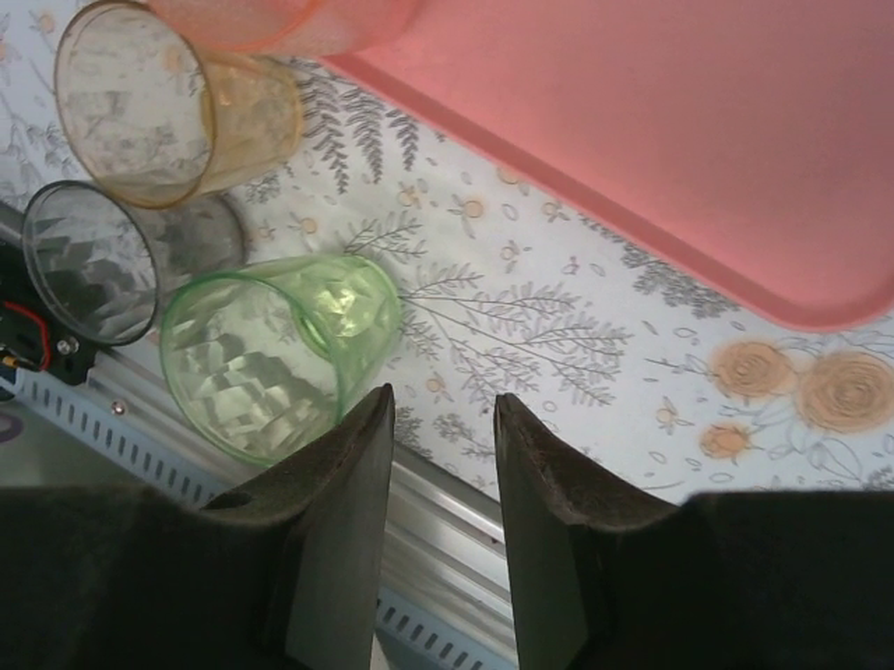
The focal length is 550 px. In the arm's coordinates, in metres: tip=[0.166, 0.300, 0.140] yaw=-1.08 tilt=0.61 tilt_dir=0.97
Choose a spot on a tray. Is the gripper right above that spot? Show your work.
Tray: pixel (721, 129)
Spot straight below the gripper: (528, 289)
Offset right in the picture ≈ 0.075 m
Offset up in the picture ≈ 0.072 m
Picture right, in the arm's axes = (cos(yaw), sin(yaw)) = (cos(-1.08), sin(-1.08)) = (0.471, -0.882)
Picture up, in the arm's axes = (-sin(yaw), cos(yaw)) = (0.882, 0.471)
Move = offset right · picture right + offset up · picture up = 0.075 · (0.471, -0.882) + 0.072 · (0.882, 0.471) = (0.099, -0.032) m
New position = tip + move = (0.166, 0.300) + (0.099, -0.032) = (0.265, 0.268) m
Length of the move = √(0.099² + (-0.032)²) = 0.104 m
Lined up (within 0.02 m)? 0.104 ≥ 0.02, so no
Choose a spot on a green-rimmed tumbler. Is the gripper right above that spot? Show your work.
Green-rimmed tumbler: pixel (274, 345)
Spot straight below the gripper: (528, 289)
Offset right in the picture ≈ -0.120 m
Offset up in the picture ≈ -0.029 m
Picture right, in the arm's axes = (cos(yaw), sin(yaw)) = (cos(-1.08), sin(-1.08)) = (0.471, -0.882)
Picture up, in the arm's axes = (-sin(yaw), cos(yaw)) = (0.882, 0.471)
Move = offset right · picture right + offset up · picture up = -0.120 · (0.471, -0.882) + (-0.029) · (0.882, 0.471) = (-0.082, 0.092) m
New position = tip + move = (0.166, 0.300) + (-0.082, 0.092) = (0.084, 0.392) m
Length of the move = √((-0.082)² + 0.092²) = 0.123 m
Lined up (within 0.02 m)? 0.123 ≥ 0.02, so no
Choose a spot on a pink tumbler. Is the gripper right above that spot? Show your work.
Pink tumbler: pixel (309, 28)
Spot straight below the gripper: (528, 289)
Offset right in the picture ≈ -0.051 m
Offset up in the picture ≈ 0.099 m
Picture right, in the arm's axes = (cos(yaw), sin(yaw)) = (cos(-1.08), sin(-1.08)) = (0.471, -0.882)
Picture up, in the arm's axes = (-sin(yaw), cos(yaw)) = (0.882, 0.471)
Move = offset right · picture right + offset up · picture up = -0.051 · (0.471, -0.882) + 0.099 · (0.882, 0.471) = (0.063, 0.092) m
New position = tip + move = (0.166, 0.300) + (0.063, 0.092) = (0.229, 0.392) m
Length of the move = √(0.063² + 0.092²) = 0.112 m
Lined up (within 0.02 m)? 0.112 ≥ 0.02, so no
